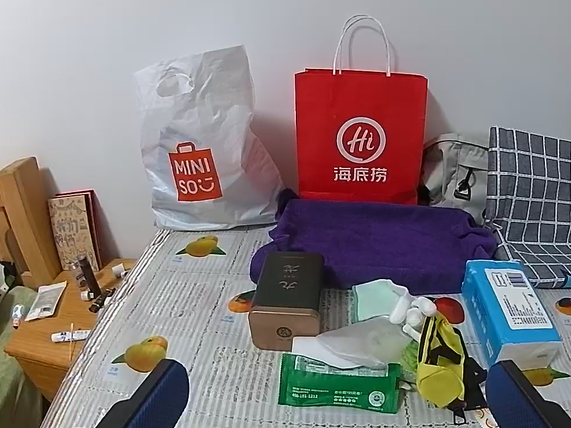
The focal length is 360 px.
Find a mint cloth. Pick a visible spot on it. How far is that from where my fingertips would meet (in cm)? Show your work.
Where the fingertips would meet: at (337, 353), depth ~ 13.1 cm
Mint cloth: at (373, 296), depth ~ 47.4 cm
Forward = object depth - fingertip depth = 47.4 - 13.1 = 34.3 cm
Right of the fingertips ~ 4.8 cm
Down from the fingertips ~ 1.3 cm
Straight-line distance = sqrt(forward**2 + right**2 + down**2) = sqrt(34.3**2 + 4.8**2 + 1.3**2) = 34.7 cm
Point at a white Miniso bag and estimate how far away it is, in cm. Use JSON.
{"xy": [200, 160], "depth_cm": 52.1}
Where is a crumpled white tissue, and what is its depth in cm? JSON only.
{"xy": [356, 340], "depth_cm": 38.0}
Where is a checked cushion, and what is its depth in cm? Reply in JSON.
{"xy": [541, 201], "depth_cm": 59.3}
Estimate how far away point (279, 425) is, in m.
0.331
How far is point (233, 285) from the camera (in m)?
0.511
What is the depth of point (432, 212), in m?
0.653
